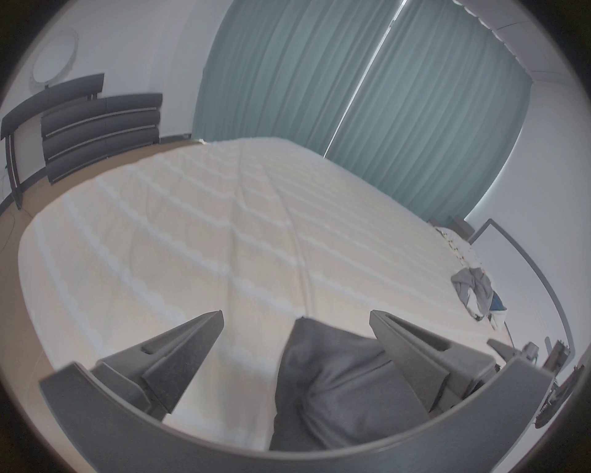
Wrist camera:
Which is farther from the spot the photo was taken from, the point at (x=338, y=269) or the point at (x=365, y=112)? The point at (x=365, y=112).
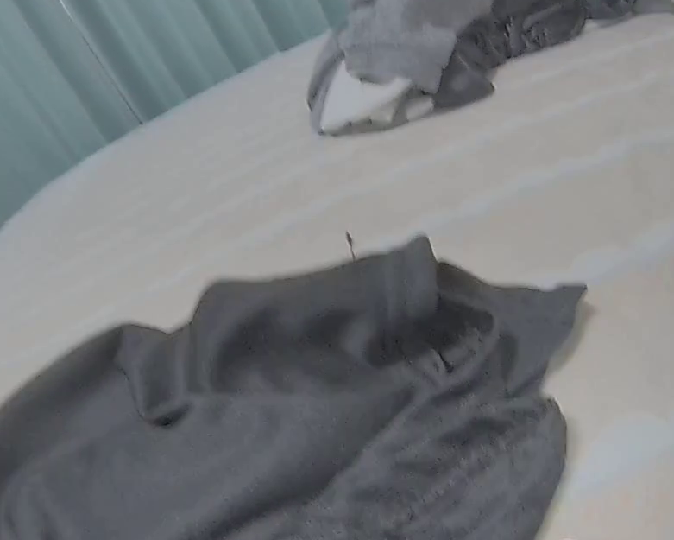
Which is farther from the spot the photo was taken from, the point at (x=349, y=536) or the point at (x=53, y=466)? The point at (x=53, y=466).
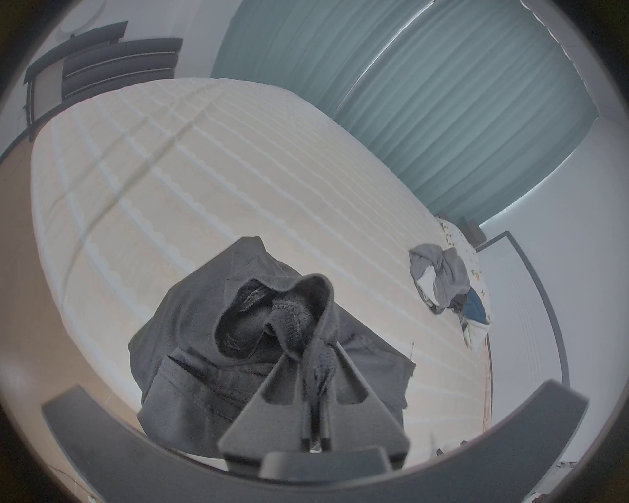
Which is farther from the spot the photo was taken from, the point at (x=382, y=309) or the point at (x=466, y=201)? The point at (x=466, y=201).
